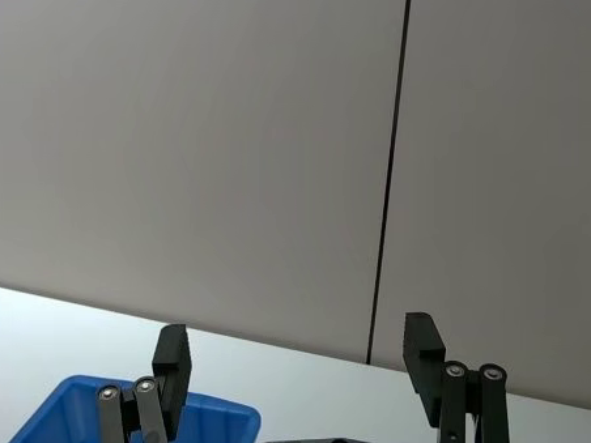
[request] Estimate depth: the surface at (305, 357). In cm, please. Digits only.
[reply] 59.1
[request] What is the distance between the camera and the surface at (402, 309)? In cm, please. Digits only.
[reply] 55.7
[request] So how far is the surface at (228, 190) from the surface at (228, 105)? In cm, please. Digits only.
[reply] 9.2
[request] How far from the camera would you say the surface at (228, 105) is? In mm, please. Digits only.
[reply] 514
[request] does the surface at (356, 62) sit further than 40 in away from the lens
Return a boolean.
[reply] False
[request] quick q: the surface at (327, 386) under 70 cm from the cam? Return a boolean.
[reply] True
